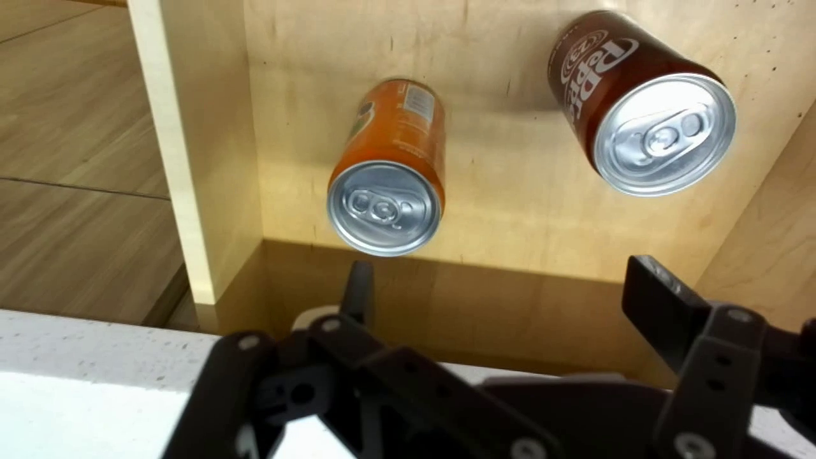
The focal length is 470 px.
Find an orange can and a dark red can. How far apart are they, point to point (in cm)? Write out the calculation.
Orange can: at (408, 133), depth ≈ 22.3 cm
Dark red can: at (611, 70), depth ≈ 19.5 cm
Offset across the image ≈ 8.7 cm
Depth offset = 22.3 − 19.5 = 2.8 cm
Total distance = √(offset across the image² + depth offset²) = √(8.7² + 2.8²) = 9.1 cm
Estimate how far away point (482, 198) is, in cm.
33.2
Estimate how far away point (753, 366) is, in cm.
9.2
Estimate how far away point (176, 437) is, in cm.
8.2
